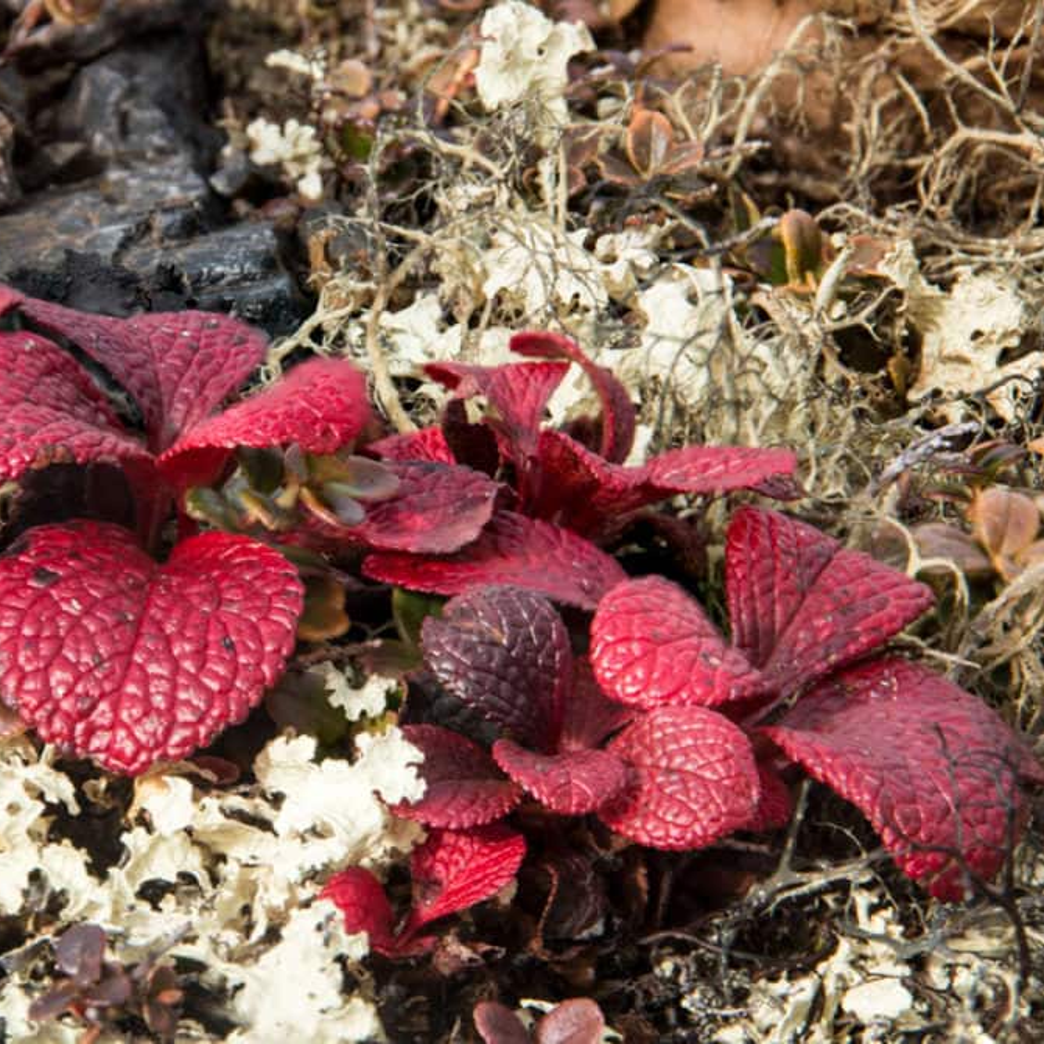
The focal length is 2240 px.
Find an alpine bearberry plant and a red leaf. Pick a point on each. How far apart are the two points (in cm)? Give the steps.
Alpine bearberry plant: at (725, 713), depth ≈ 25.8 cm
Red leaf: at (136, 638), depth ≈ 24.3 cm
Gap across the image ≈ 6.8 cm
Depth gap = 25.8 - 24.3 = 1.5 cm
Total distance = √(gap across the image² + depth gap²) = √(6.8² + 1.5²) = 7.0 cm
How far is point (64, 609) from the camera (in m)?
0.244
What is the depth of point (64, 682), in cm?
23.7
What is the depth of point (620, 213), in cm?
33.5
